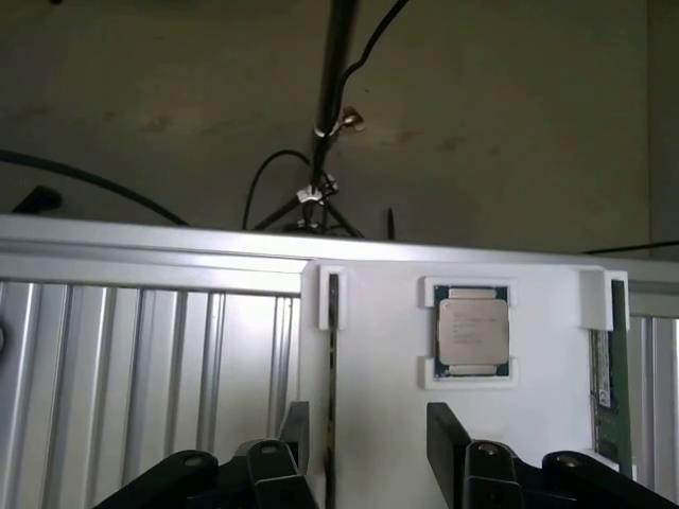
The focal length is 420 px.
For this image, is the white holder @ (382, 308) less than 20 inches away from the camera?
yep
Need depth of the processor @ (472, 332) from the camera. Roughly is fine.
~24 centimetres
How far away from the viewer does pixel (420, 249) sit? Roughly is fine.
~26 centimetres
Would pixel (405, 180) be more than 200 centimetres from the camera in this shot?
nope
